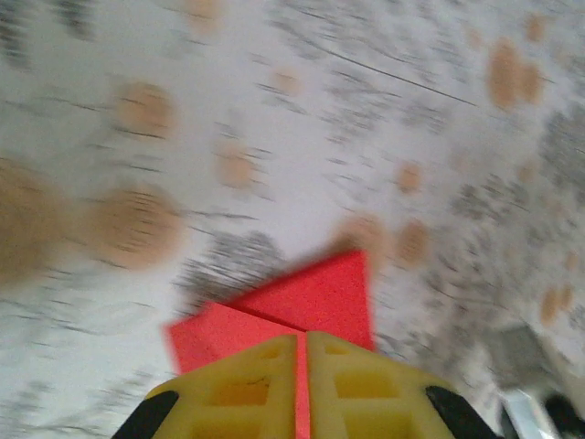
- Farther one, the spot at [93, 51] or the spot at [477, 90]? Use a full sentence.
- Out of the spot at [93, 51] and the spot at [477, 90], the one further from the camera is the spot at [477, 90].
- Farther one, the spot at [408, 240] or the spot at [325, 191]? Use a full sentence.
- Out of the spot at [408, 240] and the spot at [325, 191], the one further from the camera is the spot at [408, 240].
- Farther one, the spot at [552, 107] or the spot at [416, 190]? Use a full sentence.
- Out of the spot at [552, 107] and the spot at [416, 190], the one further from the camera is the spot at [552, 107].
- distance camera the spot at [329, 274]
Use a full sentence.
- The estimated depth of the spot at [329, 274] from the camera is 16.3 cm.
- The spot at [552, 107] from the spot at [416, 190], distance? Use a full sentence.
- The spot at [552, 107] and the spot at [416, 190] sit about 18.5 cm from each other.
- Next, the distance between the spot at [325, 191] and the spot at [93, 51]. Use a full sentence.
- Measured point to point, the spot at [325, 191] and the spot at [93, 51] are 10.3 cm apart.
